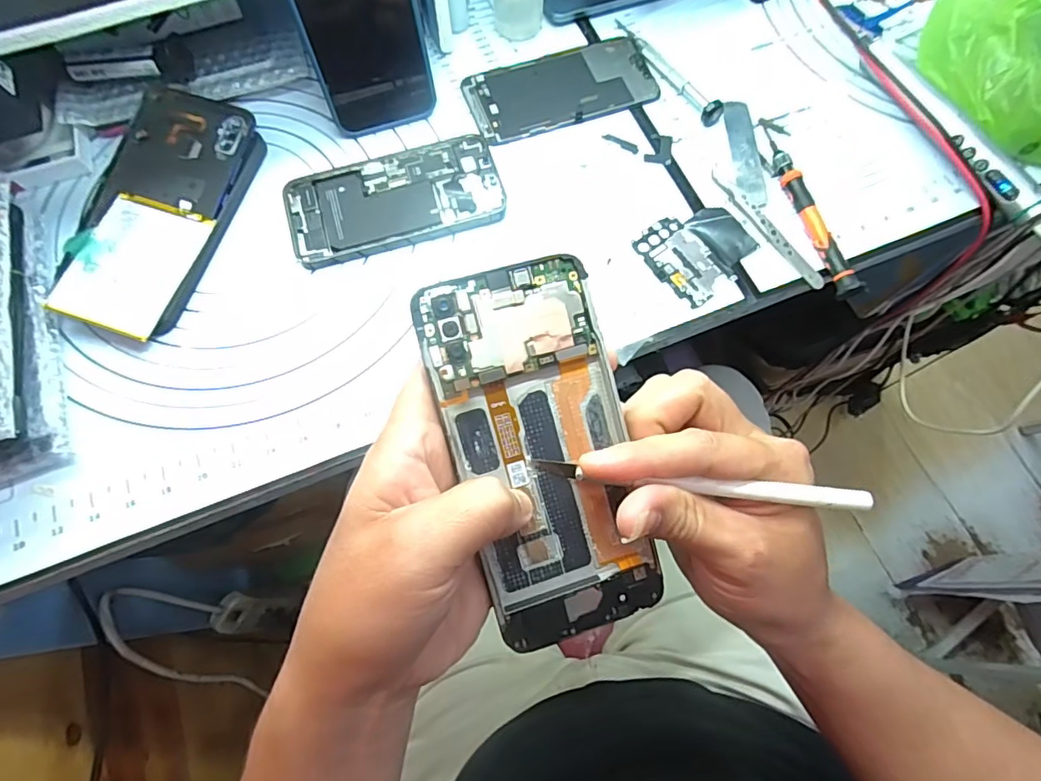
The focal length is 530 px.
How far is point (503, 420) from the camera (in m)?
0.216
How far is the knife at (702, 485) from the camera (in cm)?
21.3
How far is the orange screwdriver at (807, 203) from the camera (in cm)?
36.5
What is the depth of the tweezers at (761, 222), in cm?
36.7
